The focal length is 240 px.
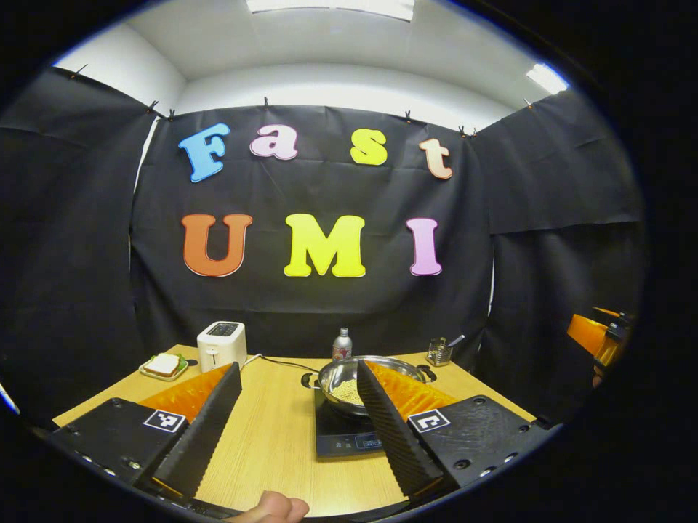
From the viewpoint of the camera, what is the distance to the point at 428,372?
0.665m

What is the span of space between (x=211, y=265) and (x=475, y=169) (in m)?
1.522

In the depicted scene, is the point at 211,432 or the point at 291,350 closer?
the point at 211,432

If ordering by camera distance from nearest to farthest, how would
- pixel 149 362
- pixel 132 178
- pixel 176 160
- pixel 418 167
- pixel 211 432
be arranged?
pixel 211 432
pixel 149 362
pixel 132 178
pixel 176 160
pixel 418 167

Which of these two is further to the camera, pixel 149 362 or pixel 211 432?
pixel 149 362

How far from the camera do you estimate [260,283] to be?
0.899m

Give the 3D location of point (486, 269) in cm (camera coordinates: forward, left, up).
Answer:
(107.3, -73.3, -4.4)

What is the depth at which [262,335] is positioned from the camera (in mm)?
894

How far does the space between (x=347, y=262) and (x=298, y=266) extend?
21.2cm

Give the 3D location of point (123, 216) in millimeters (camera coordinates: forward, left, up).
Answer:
(612, 930, 234)

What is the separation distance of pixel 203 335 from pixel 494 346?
127.0 centimetres

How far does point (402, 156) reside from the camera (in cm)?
110.0

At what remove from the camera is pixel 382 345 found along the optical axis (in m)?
0.969

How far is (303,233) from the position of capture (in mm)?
950

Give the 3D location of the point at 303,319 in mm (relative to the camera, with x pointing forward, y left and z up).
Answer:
(942, 187, -279)

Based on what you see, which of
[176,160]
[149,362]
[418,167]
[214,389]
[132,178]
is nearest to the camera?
[214,389]

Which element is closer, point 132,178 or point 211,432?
point 211,432

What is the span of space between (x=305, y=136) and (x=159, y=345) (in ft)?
4.406

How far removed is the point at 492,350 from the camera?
0.952 meters

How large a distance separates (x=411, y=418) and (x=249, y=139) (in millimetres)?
1218

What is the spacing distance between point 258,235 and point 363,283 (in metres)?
0.505

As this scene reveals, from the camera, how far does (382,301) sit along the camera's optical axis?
99.5 centimetres

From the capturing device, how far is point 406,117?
44.52 inches
